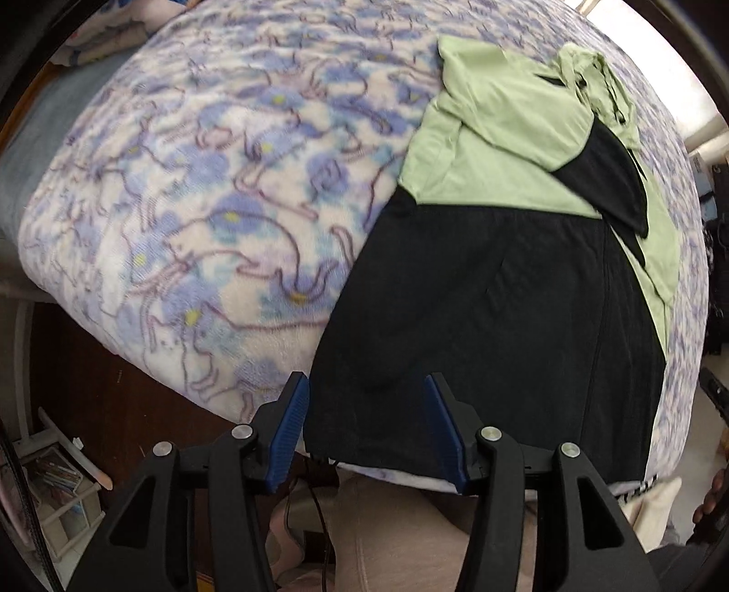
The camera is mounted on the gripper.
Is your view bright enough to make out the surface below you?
Yes, the light is good enough to see the surface clearly, though the outer edges of the view are dark.

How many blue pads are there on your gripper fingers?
There are two blue pads, one on each finger.

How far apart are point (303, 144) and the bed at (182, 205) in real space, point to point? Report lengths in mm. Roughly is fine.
135 millimeters

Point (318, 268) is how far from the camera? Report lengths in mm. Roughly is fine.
236 millimeters

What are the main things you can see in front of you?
I can see a green and black garment, a patterned blanket on a bed, my gripper fingers, and a dark floor with a small rack at the lower left.

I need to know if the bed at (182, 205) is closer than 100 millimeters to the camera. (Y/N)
N

